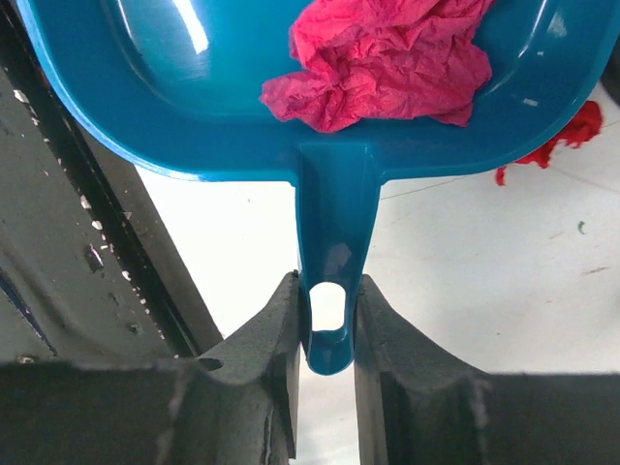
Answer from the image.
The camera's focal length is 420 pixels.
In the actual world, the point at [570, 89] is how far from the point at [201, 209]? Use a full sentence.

The 3D distance between the point at [570, 89] and the point at [201, 209] comes to 182 millimetres.

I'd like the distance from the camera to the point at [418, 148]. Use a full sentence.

Relative to the camera, the point at [418, 148] sits at a depth of 103 millimetres.

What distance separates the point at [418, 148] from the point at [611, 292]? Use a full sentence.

The point at [418, 148] and the point at [611, 292] are 298 millimetres apart.

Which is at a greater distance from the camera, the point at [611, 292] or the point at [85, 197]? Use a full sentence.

Comparing the point at [611, 292] with the point at [85, 197], the object at greater depth is the point at [611, 292].

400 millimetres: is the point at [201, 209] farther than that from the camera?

No

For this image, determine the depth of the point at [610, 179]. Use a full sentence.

The camera is separated from the point at [610, 179] by 257 millimetres.

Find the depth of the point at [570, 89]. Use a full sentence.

Looking through the camera, the point at [570, 89] is about 91 millimetres away.

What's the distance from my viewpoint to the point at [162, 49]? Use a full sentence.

The depth of the point at [162, 49] is 103 millimetres.

